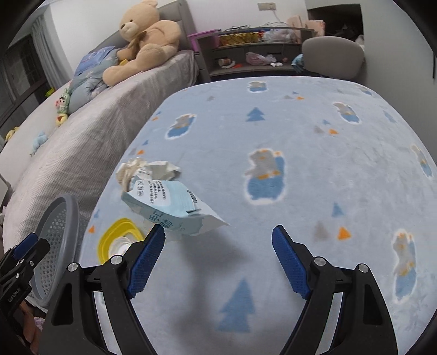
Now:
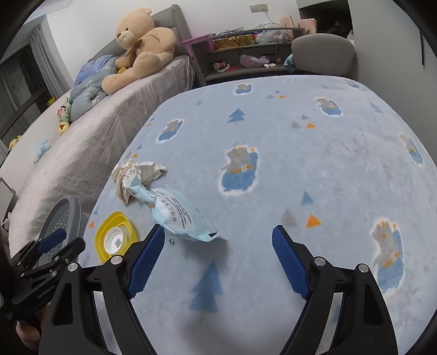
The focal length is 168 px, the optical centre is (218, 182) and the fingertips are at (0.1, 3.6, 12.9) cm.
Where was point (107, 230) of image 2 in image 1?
[112, 238]
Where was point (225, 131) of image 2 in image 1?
[245, 131]
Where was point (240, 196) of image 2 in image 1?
[270, 206]
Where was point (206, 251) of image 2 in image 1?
[229, 262]
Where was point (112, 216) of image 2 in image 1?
[118, 222]
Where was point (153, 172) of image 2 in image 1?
[165, 173]
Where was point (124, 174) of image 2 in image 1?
[131, 175]
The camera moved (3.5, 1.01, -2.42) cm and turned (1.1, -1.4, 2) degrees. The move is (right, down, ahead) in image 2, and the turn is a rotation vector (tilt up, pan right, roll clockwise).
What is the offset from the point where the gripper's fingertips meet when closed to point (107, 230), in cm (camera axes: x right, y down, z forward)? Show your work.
Match in image 1: (112, 238)
Lens distortion: too large to triangulate
Depth by eye ≈ 20.5 cm
Right of the camera ≈ -16.8 cm
Down from the camera ≈ 7.1 cm
From the fingertips = (right, down, depth) - fingertips = (-16.8, 7.1, 20.5) - (0.1, 3.6, 12.9) = (-16.9, 3.5, 7.6) cm
If I closed now, would that point be between the fingertips? no
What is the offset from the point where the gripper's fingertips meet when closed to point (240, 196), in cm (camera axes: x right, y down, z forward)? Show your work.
Match in image 1: (270, 206)
Lens distortion: small
Corrected for the turn = (270, 206) rotated by (-1.1, 1.4, -2) degrees = (276, 208)
Parallax in x = 276 - 240 = 36 px
Pixels from centre = 276 - 218 = 58 px
Depth = (focal length · move right - pixels from centre · move ahead) / parallax = (168 · 3.5 - 58 · (-2.42)) / 36 = (588 - (-140.36)) / 36 = 728.36 / 36 = 20.2 cm
Right of the camera = (x - centre x) · depth / focal length = (240 - 218) · 20.2 / 168 = 2.6 cm
Down from the camera = (y - centre y) · depth / focal length = (196 - 182) · 20.2 / 168 = 1.7 cm
From the fingertips = (right, down, depth) - fingertips = (2.6, 1.7, 20.2) - (0.1, 3.6, 12.9) = (2.5, -1.9, 7.3) cm
If I closed now, would that point be between the fingertips? no
